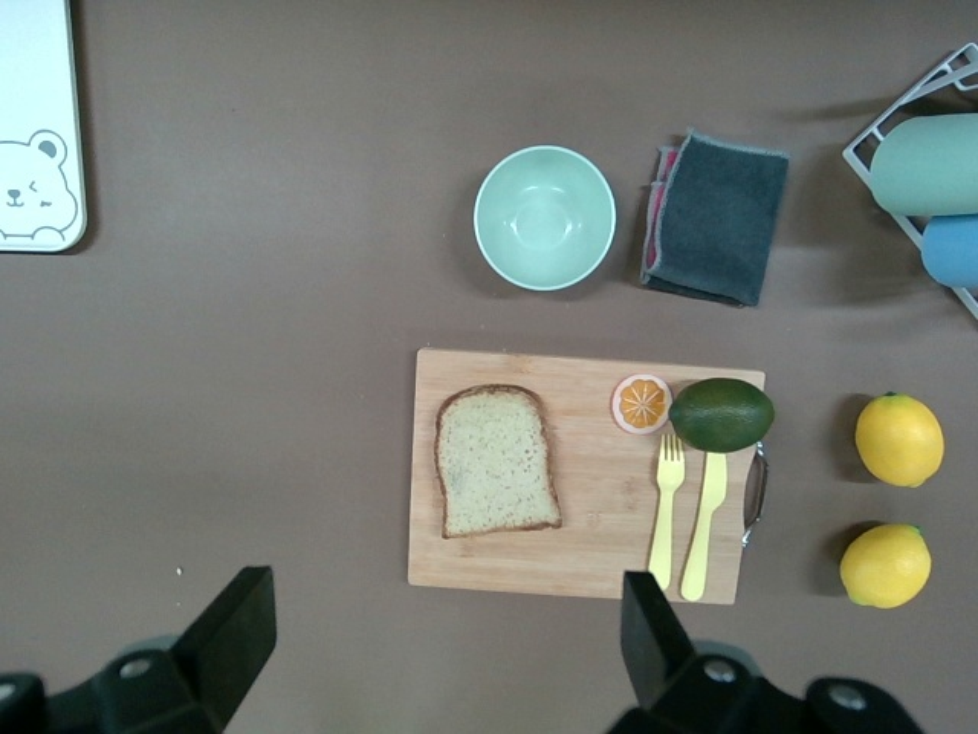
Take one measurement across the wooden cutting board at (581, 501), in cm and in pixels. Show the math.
Actual size ≈ 24.0 cm
Edge pixels: (576, 596), (591, 359)
Apparent size = √((591 - 576)² + (596 - 359)²) = 237 px
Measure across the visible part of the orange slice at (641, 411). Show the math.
Actual size ≈ 5.6 cm
Edge pixels: (641, 375), (641, 433)
Apparent size = 433 - 375 = 58 px
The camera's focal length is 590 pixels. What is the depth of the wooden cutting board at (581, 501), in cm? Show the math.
Depth = focal length × actual size / apparent size = 590 × 24.0 / 237 = 59.7 cm
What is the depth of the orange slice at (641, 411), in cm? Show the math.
Depth = focal length × actual size / apparent size = 590 × 5.6 / 58 = 57.0 cm
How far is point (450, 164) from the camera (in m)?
0.551
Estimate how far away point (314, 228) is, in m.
0.561
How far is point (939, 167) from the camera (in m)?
0.441
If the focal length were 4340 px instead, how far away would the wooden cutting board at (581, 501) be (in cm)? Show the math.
Depth = focal length × actual size / apparent size = 4340 × 24.0 / 237 = 439.5 cm
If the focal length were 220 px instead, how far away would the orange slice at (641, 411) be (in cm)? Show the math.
Depth = focal length × actual size / apparent size = 220 × 5.6 / 58 = 21.2 cm
